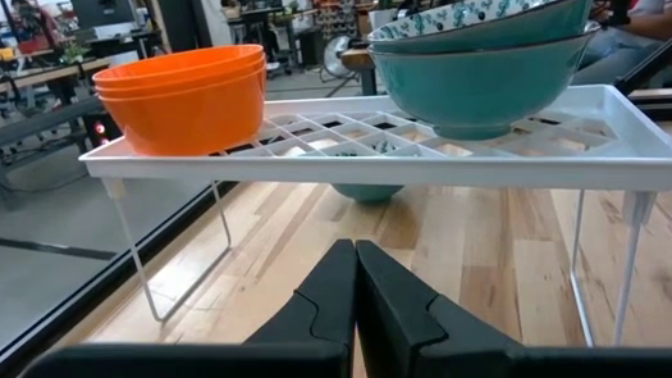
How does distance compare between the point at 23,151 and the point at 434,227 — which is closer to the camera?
the point at 434,227

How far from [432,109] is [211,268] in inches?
11.12

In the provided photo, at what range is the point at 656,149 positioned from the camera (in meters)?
0.191

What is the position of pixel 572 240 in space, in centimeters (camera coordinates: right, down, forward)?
(21.8, 4.7, 38.7)

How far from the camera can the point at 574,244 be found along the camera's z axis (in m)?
0.377

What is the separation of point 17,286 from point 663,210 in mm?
2554

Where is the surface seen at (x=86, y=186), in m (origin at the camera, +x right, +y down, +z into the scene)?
(-1.962, -0.020, 3.168)

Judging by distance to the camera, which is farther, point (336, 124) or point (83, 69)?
point (83, 69)

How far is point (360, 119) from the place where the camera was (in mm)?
327

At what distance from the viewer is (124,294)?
0.386 metres

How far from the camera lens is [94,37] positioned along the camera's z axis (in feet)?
11.131

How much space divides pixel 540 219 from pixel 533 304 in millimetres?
134

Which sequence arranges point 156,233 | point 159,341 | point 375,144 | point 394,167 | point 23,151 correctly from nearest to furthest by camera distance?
1. point 394,167
2. point 375,144
3. point 159,341
4. point 156,233
5. point 23,151

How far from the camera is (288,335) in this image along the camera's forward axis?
2.32 inches

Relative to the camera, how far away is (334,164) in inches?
8.59

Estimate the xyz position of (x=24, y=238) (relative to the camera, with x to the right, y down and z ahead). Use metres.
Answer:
(-1.932, 0.310, 2.480)

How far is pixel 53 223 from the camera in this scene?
2627 mm

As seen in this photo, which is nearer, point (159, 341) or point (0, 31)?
point (159, 341)

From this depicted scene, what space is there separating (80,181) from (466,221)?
3657 millimetres

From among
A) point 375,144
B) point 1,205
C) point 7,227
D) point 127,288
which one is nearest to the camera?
point 375,144

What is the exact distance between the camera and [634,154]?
0.203 m

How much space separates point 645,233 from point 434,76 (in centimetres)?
30.3

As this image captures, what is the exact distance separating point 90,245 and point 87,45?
1.993 meters
